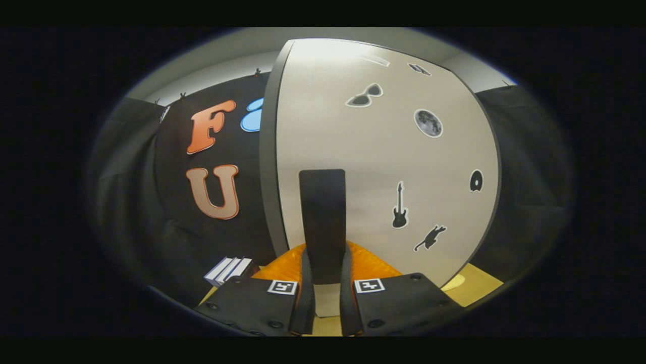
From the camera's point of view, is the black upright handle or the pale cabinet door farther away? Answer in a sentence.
The pale cabinet door sits farther back.
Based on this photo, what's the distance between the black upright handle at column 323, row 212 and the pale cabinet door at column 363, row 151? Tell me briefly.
~8.0 cm
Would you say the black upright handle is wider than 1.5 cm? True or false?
True.
